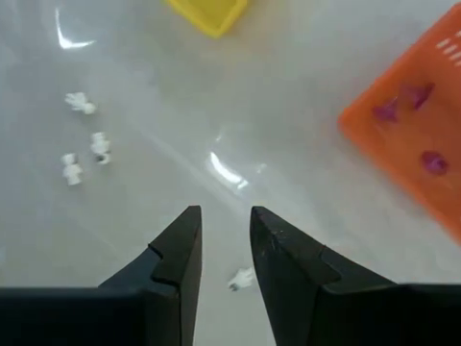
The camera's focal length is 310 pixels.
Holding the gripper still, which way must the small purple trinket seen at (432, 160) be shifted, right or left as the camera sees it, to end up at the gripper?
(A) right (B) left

(B) left

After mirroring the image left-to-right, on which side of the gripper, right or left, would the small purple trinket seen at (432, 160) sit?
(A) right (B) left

(B) left

